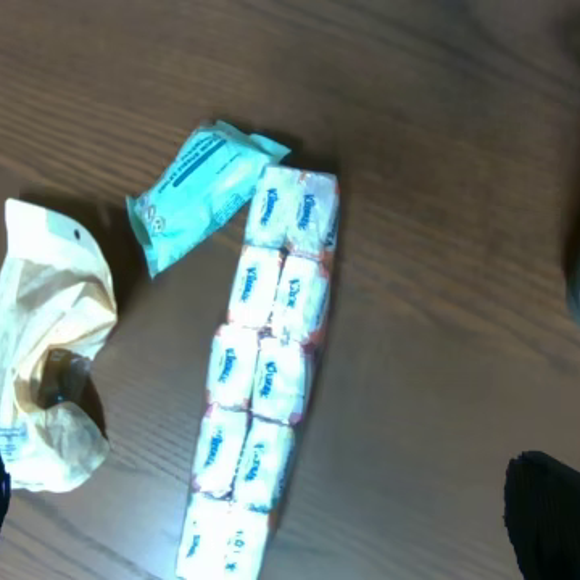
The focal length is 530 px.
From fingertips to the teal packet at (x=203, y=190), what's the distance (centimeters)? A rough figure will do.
around 30 cm
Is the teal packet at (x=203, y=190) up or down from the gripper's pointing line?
down
